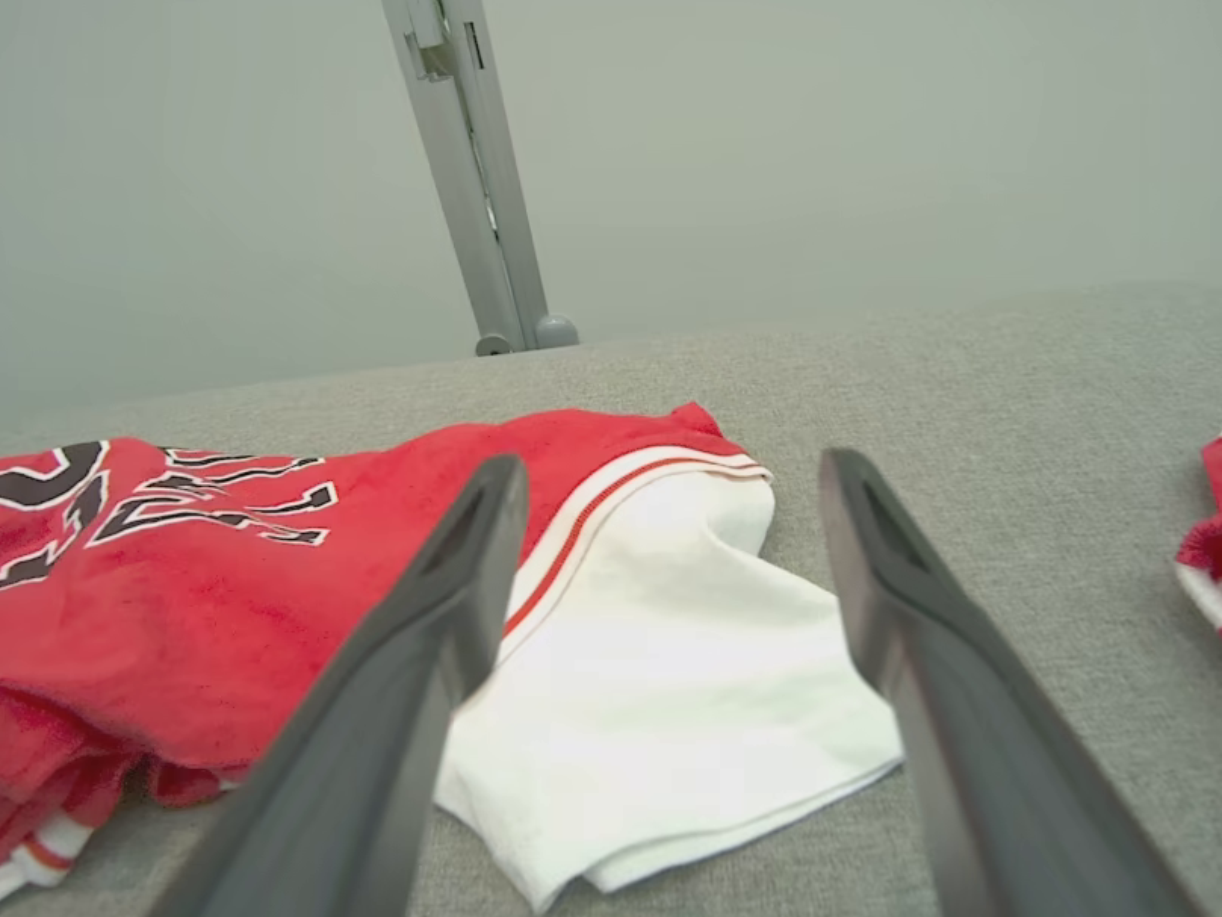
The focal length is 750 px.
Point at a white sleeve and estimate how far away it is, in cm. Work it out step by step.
Pixel: (661, 675)
Edges: (567, 564), (713, 856)
Size in pixels = sqrt((713 - 567)**2 + (856 - 564)**2) = 326 px
True size ~ 8.5 cm
Depth = focal length * true size / size in pixels = 750 * 8.5 / 326 = 19.6 cm
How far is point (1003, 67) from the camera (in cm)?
59.5
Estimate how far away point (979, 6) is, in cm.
57.2
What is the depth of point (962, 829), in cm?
6.3
